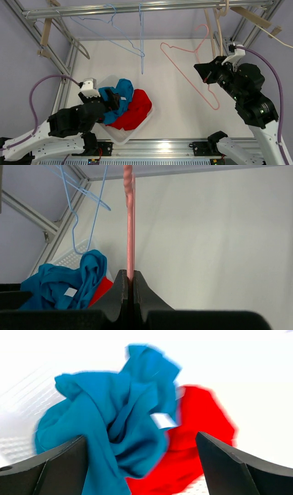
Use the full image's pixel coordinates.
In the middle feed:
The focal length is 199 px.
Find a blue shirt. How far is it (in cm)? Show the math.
Position in the image: (63, 285)
Edge pixels: (25, 280), (102, 280)
Size in the image = 102 - 25 = 77 px
True size ~ 18.6 cm
Depth = focal length * true size / size in the image = 199 * 18.6 / 77 = 48.1 cm
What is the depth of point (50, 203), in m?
0.90
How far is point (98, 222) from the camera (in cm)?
81.8
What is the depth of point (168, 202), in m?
0.70
